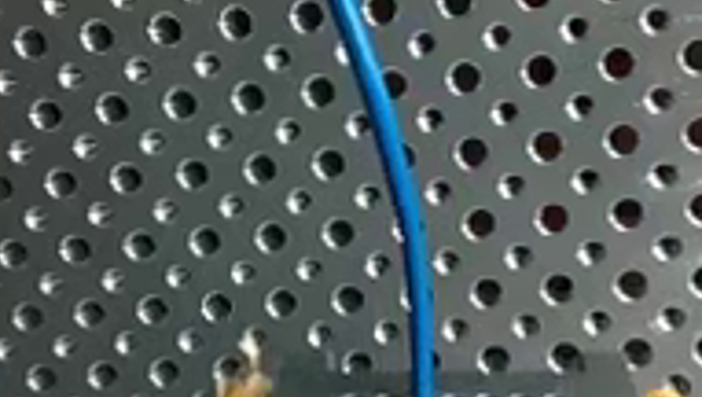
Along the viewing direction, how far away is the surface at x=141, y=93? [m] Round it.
0.32 metres.

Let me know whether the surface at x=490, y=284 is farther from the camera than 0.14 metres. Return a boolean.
True

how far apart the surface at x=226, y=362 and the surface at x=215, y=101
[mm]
79 millimetres.

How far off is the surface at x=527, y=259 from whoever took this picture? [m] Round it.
0.30 metres.

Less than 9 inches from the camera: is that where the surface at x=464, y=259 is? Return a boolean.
False

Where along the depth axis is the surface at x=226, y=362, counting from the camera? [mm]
334 millimetres.

